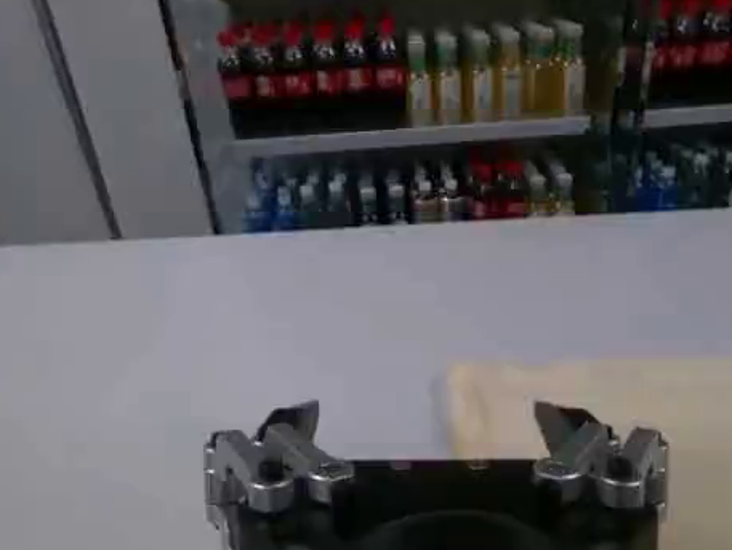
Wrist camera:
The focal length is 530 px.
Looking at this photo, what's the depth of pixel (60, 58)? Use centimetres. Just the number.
178.6

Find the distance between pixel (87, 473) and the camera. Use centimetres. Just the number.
31.3

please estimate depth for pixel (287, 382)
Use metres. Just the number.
0.370

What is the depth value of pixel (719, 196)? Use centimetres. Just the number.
128.7

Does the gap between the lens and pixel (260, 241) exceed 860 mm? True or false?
False.

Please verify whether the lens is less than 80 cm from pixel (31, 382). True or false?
True.

